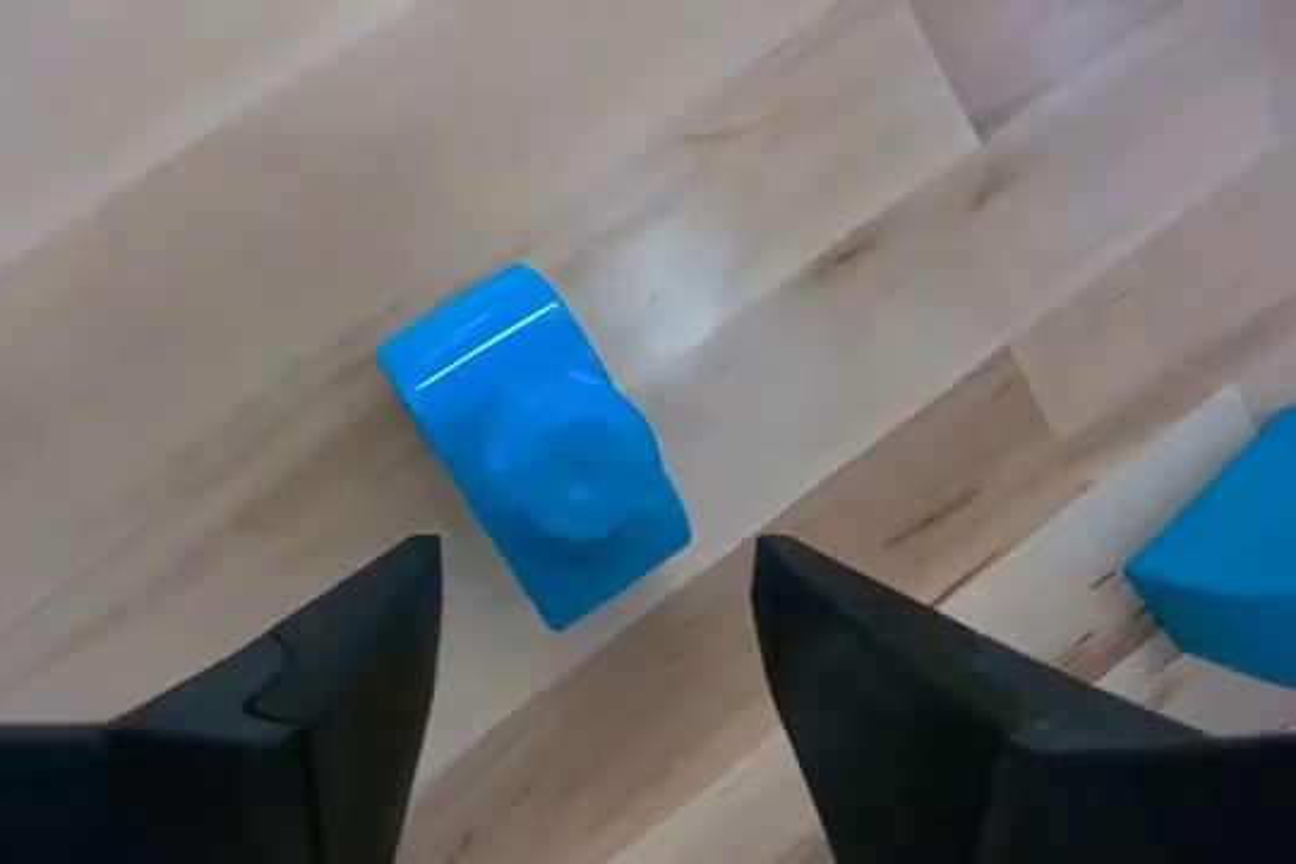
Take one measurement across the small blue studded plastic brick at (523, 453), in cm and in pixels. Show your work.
Physical size ≈ 3.1 cm
Edges: (461, 493), (619, 392)
Size in pixels = √((619 − 461)² + (493 − 392)²) = 188 px
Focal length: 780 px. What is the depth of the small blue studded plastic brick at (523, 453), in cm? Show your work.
Depth = focal length × physical size ÷ size in pixels = 780 × 3.1 ÷ 188 = 12.9 cm
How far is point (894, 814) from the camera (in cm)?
7.3
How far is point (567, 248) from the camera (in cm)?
16.6
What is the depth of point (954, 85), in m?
0.178
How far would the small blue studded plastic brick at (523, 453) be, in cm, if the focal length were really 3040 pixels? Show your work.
Depth = focal length × physical size ÷ size in pixels = 3040 × 3.1 ÷ 188 = 50.1 cm
